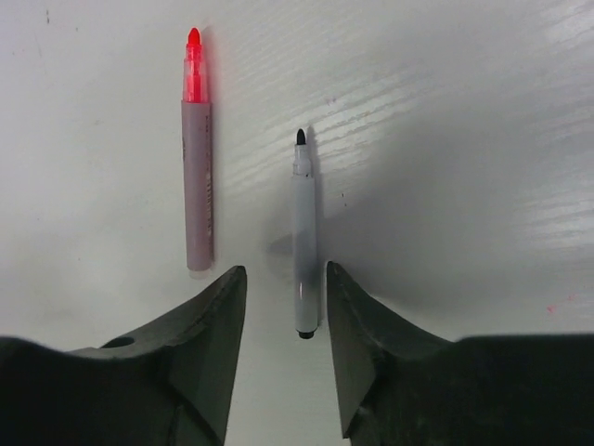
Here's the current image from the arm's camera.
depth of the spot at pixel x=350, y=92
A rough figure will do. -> 12 centimeters
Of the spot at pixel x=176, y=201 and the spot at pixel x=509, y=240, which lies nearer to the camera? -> the spot at pixel x=509, y=240
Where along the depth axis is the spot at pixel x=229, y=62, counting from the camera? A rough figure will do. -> 14 centimeters
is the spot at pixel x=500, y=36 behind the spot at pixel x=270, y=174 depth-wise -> no
